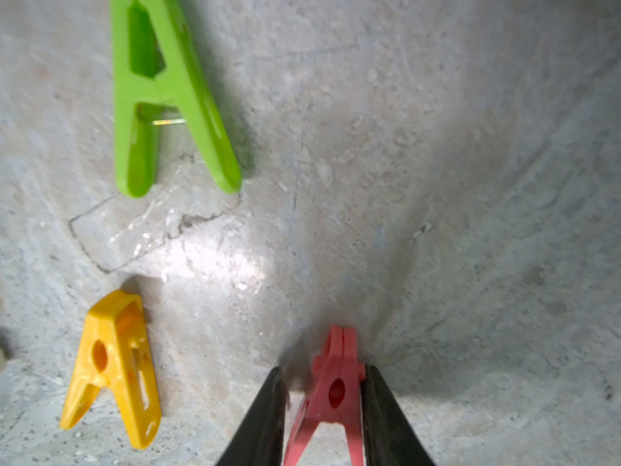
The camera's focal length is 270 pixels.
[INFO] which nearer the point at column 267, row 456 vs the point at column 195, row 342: point at column 267, row 456
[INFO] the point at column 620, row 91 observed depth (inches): 2.5
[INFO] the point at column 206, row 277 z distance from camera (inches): 3.5
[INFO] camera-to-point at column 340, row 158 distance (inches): 2.9
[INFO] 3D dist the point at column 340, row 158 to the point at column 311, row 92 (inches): 0.7
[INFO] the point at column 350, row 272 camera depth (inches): 3.3
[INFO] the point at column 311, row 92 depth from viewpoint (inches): 2.7
